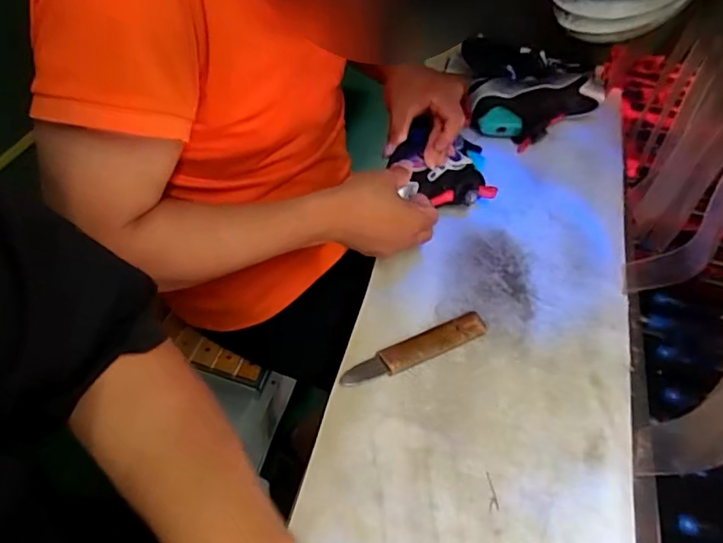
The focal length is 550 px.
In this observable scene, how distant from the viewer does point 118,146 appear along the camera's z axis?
0.45 metres

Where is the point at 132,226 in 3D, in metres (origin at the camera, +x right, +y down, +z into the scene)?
(-0.203, -0.040, 0.482)

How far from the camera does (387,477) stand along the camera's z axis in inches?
18.65

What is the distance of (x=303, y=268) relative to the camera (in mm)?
705

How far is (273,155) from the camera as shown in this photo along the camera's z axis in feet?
2.00

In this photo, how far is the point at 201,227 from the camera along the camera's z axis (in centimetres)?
49.9

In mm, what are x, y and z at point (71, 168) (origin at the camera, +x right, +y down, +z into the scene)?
(-242, -86, 449)

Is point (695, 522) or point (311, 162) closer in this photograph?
point (695, 522)

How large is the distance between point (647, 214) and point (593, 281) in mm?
162

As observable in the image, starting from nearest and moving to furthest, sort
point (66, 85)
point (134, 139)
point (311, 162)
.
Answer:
point (66, 85) < point (134, 139) < point (311, 162)

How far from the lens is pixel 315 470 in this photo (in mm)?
468

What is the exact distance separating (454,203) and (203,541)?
512 millimetres

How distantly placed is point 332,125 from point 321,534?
46.6 centimetres

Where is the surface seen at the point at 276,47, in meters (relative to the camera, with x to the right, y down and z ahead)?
(-0.079, -0.207, 0.507)

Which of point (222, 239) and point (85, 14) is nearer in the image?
point (85, 14)

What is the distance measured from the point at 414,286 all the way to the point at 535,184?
0.27m

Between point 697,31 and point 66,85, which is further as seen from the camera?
point 697,31

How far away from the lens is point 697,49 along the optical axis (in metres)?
0.72

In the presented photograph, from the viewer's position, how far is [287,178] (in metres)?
0.66

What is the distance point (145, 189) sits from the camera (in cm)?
48.2

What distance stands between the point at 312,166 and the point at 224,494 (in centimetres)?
44.6

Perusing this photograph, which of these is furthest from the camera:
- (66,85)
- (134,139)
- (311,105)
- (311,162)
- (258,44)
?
(311,162)

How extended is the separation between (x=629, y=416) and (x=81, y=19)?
0.58 m
